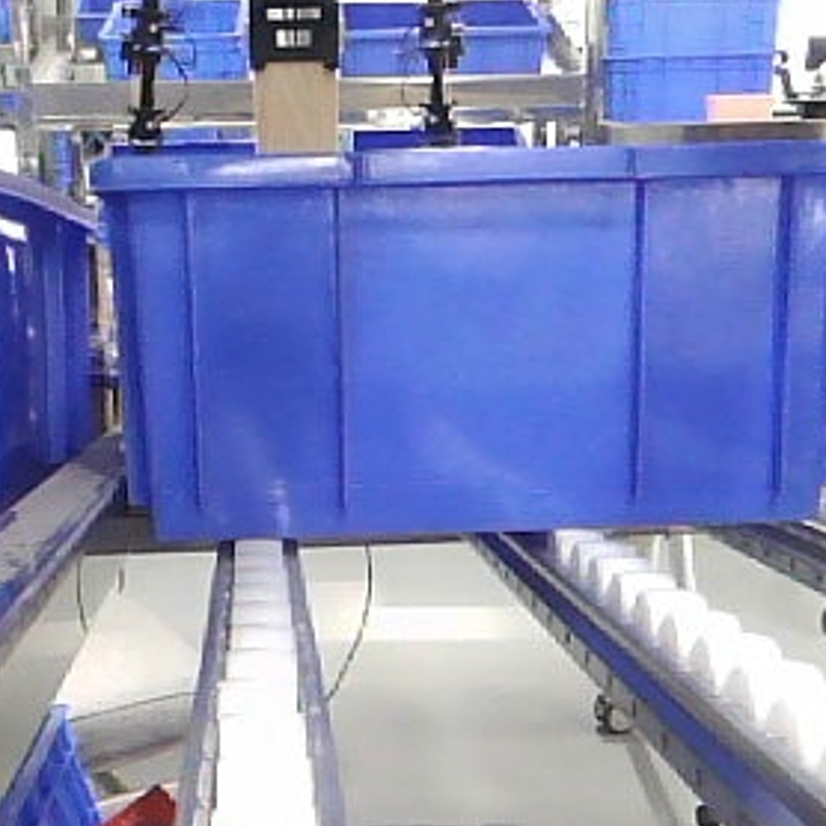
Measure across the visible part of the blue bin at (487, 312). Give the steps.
Real span ≈ 17.4 cm
Edges: (487, 148), (489, 534)
Apparent span = √((489 - 487)² + (534 - 148)²) = 386 px
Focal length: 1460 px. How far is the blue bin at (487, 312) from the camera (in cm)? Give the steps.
Depth = focal length · real span / apparent span = 1460 · 17.4 / 386 = 65.8 cm
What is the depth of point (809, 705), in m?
0.401
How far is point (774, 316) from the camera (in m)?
0.671
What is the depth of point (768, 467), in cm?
69.1
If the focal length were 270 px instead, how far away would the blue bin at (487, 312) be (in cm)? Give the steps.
Depth = focal length · real span / apparent span = 270 · 17.4 / 386 = 12.2 cm
